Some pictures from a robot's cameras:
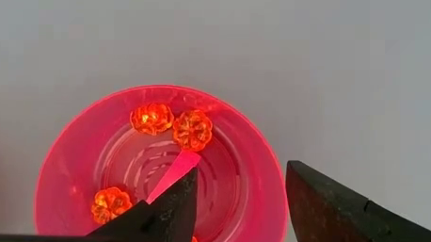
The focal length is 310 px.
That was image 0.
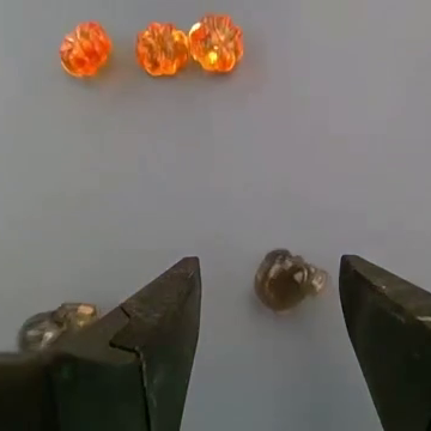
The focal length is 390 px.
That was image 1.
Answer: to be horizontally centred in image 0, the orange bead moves right.
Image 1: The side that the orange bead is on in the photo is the left.
